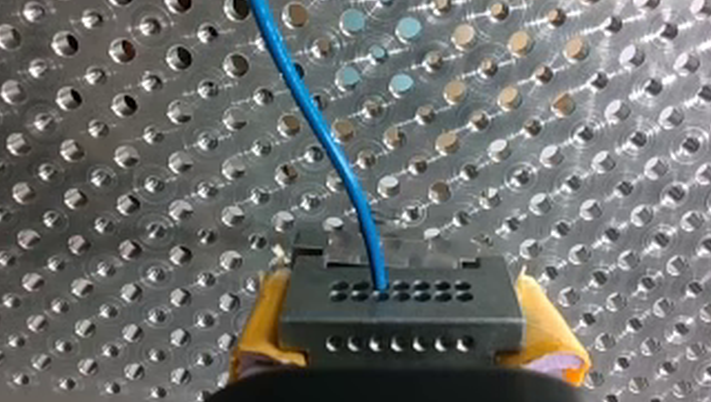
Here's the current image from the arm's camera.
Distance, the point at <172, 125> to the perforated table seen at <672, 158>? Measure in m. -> About 0.190 metres.
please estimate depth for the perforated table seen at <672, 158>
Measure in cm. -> About 25.0 centimetres.
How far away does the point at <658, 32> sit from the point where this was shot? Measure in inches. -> About 9.1 inches.
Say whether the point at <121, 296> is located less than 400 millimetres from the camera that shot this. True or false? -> True.
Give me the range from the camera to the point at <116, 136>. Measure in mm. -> About 258 millimetres.
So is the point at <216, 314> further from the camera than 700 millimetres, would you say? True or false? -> False.
